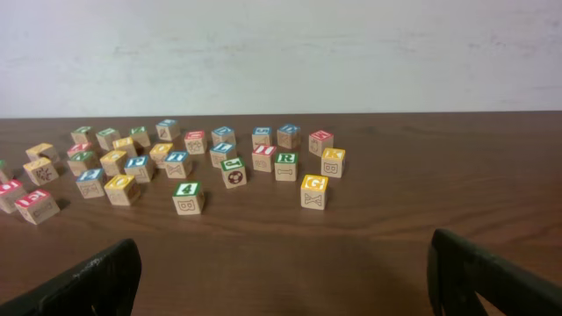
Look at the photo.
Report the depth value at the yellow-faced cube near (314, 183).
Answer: 35.3 cm.
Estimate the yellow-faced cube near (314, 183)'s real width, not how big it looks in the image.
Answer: 3.1 cm.
